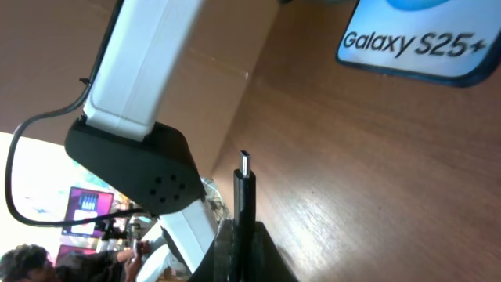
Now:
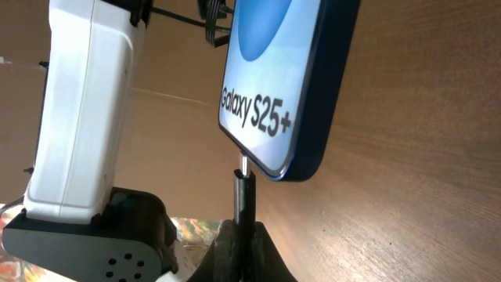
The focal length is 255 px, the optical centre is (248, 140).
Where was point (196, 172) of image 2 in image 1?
[180, 123]
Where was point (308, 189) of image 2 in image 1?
[301, 155]
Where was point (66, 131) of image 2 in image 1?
[139, 51]
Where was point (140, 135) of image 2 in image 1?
hidden
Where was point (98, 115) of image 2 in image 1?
[173, 40]
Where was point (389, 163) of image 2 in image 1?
[391, 141]
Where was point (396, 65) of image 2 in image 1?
hidden
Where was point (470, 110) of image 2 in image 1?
[478, 106]
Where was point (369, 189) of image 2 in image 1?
[366, 161]
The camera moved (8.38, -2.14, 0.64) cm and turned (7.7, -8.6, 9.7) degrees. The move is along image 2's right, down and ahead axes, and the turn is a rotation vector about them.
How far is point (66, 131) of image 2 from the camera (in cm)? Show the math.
In image 1: (139, 51)
Lens distortion: small
Corrected for the turn = (139, 51) rotated by (-7.7, 8.6, -9.7) degrees = (175, 106)
Disparity in x = 175 - 66 = 109 px
Pixels from centre = 175 - 248 = -73 px
Depth = (focal length * move right - pixels from centre * move ahead) / disparity = (255 * 8.38 - (-73) * 0.64) / 109 = (2136.9 - (-46.72)) / 109 = 2183.62 / 109 = 20.0 cm
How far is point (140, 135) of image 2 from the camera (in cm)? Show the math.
In image 1: hidden, so can't triangulate
Depth by eye ~ 78.9 cm
